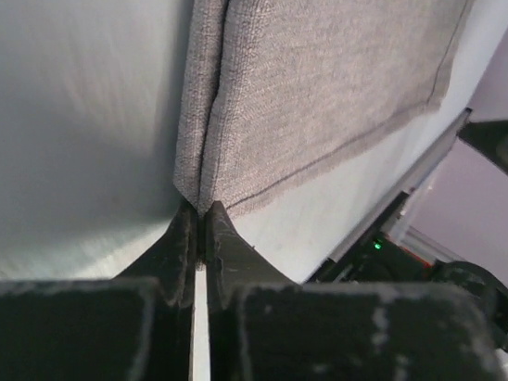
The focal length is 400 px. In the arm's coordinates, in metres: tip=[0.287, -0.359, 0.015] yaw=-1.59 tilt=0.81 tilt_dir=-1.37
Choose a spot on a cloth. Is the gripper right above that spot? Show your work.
Cloth: pixel (330, 14)
Spot straight below the gripper: (196, 201)
Offset right in the picture ≈ 0.065 m
Offset up in the picture ≈ 0.055 m
Picture right, in the arm's axes = (cos(yaw), sin(yaw)) = (cos(-1.59), sin(-1.59)) = (-0.019, -1.000)
Picture up, in the arm's axes = (-sin(yaw), cos(yaw)) = (1.000, -0.019)
Move = offset right × picture right + offset up × picture up = 0.065 × (-0.019, -1.000) + 0.055 × (1.000, -0.019) = (0.054, -0.066) m
Goal = tip + move = (0.287, -0.359) + (0.054, -0.066) = (0.341, -0.425) m
Length of the move = √(0.054² + (-0.066)²) = 0.085 m
Lined up (within 0.02 m)? 0.085 ≥ 0.02, so no
